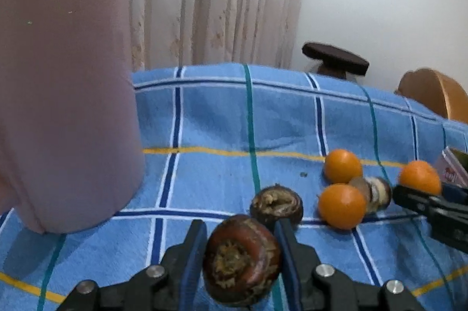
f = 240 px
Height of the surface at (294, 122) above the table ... 3 cm
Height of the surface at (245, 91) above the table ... 5 cm
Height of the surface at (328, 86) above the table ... 6 cm
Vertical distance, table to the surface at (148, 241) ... 0 cm
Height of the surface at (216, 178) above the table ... 0 cm
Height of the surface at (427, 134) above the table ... 4 cm
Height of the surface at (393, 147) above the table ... 2 cm
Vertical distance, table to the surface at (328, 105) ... 5 cm
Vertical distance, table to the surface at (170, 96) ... 3 cm
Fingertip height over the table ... 3 cm
